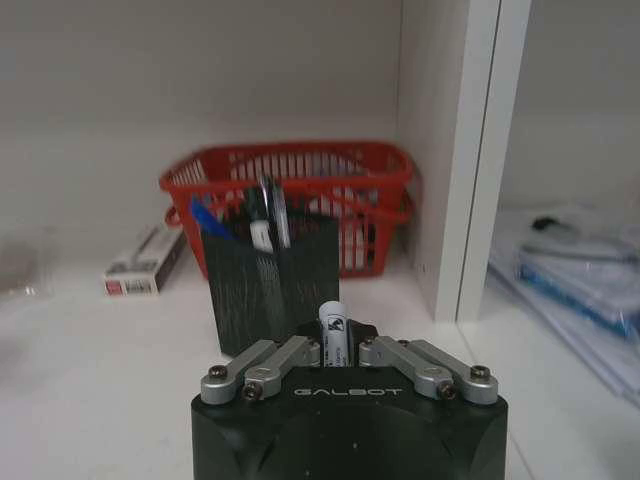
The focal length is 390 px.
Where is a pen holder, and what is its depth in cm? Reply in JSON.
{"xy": [265, 294], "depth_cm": 25.5}
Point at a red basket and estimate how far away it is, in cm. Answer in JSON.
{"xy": [352, 182], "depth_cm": 34.3}
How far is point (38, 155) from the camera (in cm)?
51.5
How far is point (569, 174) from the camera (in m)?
0.521
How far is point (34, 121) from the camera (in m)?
0.496
